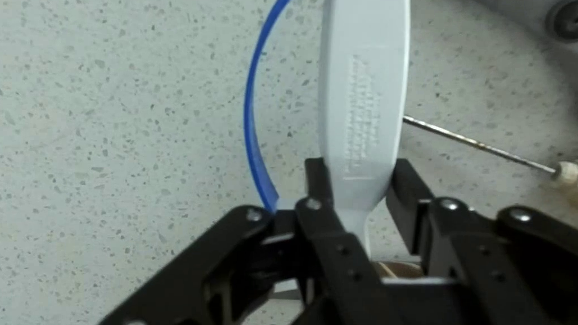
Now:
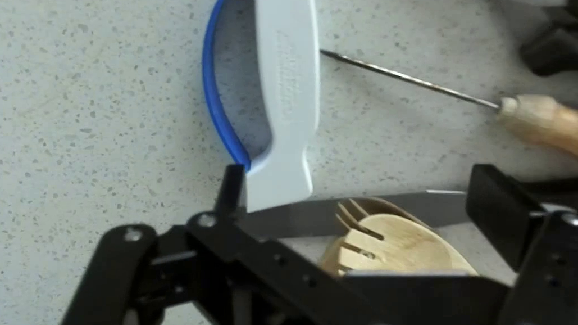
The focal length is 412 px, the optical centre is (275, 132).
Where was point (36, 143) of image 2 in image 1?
[45, 179]
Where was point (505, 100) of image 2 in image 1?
[564, 165]
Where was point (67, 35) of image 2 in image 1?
[83, 71]
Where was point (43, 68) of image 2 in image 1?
[57, 103]
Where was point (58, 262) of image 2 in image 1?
[61, 304]
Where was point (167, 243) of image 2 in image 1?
on the gripper
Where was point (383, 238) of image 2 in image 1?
hidden
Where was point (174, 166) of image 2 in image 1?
[187, 212]
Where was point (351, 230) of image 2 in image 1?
hidden
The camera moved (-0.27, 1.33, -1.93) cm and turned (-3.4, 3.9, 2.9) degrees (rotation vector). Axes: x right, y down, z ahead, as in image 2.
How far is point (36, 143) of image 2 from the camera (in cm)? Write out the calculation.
In image 1: (45, 179)
Lens distortion: small
Without the rotation = (45, 179) rotated by (3.4, -3.9, -2.9) degrees = (10, 168)
Shift in x = 10 − 36 = -26 px
Pixels from centre = 10 − 275 = -265 px
Depth = (focal length × move right − pixels from centre × move ahead) ÷ shift = (412 × (-0.27) − (-265) × (-1.93)) ÷ (-26) = (-111.24 − 511.45) ÷ (-26) = -622.69 ÷ (-26) = 23.9 cm
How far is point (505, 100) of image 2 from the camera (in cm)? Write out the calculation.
In image 1: (564, 165)
Lens distortion: small
Without the rotation = (564, 165) rotated by (3.4, -3.9, -2.9) degrees = (524, 126)
Shift in y = 126 − 100 = 26 px
Pixels from centre = 126 − 132 = -6 px
Depth = (focal length × move down − pixels from centre × move ahead) ÷ shift = (412 × 1.33 − (-6) × (-1.93)) ÷ 26 = (547.96 − 11.58) ÷ 26 = 536.38 ÷ 26 = 20.6 cm
